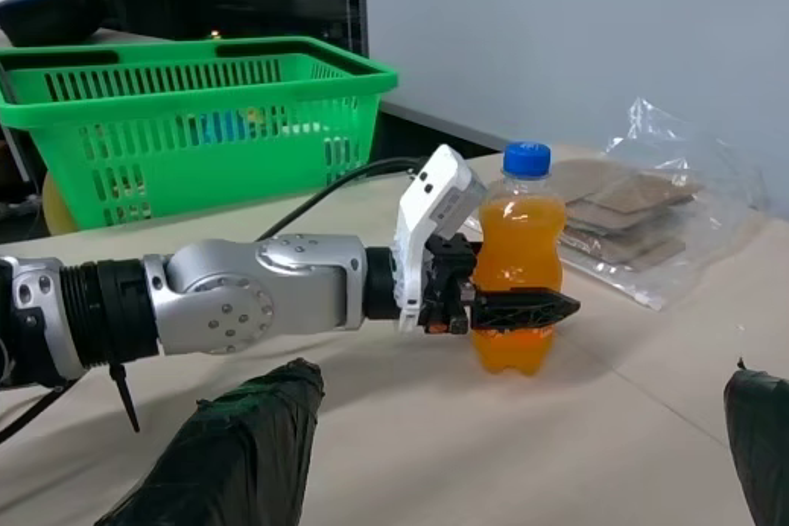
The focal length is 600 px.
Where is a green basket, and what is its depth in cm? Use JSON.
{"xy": [160, 129], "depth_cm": 55.9}
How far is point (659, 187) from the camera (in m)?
0.584
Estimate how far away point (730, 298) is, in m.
0.488
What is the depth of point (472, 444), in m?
0.336
